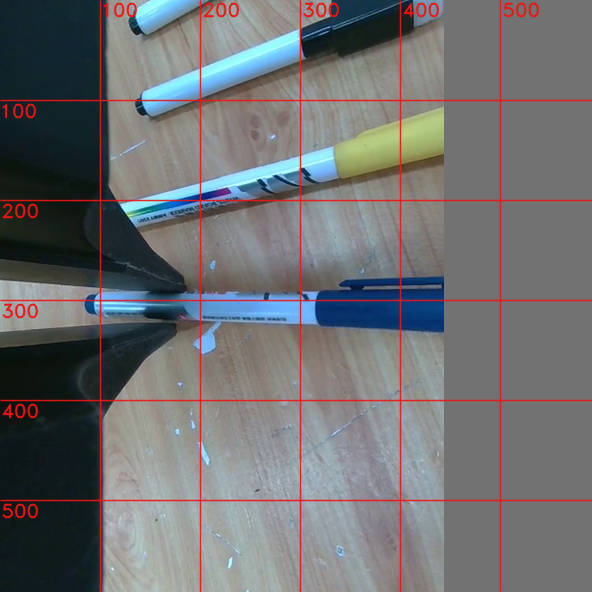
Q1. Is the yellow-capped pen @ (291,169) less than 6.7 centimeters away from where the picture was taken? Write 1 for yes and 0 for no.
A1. 0

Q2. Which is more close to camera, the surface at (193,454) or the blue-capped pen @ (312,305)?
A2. The closer one is the blue-capped pen @ (312,305).

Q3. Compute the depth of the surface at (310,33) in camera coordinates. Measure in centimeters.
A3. Its depth is about 12.6 centimeters.

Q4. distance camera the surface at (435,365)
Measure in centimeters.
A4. Maybe 10.9 centimeters.

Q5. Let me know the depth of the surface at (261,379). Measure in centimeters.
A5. Approximately 13.2 centimeters.

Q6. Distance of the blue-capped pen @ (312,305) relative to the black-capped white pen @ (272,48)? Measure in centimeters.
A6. 9.4 centimeters

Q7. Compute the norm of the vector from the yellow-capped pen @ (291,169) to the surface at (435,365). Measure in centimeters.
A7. Around 7.4 centimeters.

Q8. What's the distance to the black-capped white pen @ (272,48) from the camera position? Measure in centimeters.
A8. It's 13.2 centimeters away.

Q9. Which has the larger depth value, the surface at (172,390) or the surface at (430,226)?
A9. The surface at (172,390) sits farther back.

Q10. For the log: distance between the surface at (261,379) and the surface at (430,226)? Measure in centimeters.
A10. Straight line: 7.2 centimeters.

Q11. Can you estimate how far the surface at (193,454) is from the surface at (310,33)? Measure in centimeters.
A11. 15.1 centimeters or so.

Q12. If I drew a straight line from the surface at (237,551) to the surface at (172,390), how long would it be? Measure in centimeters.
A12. Roughly 6.1 centimeters.

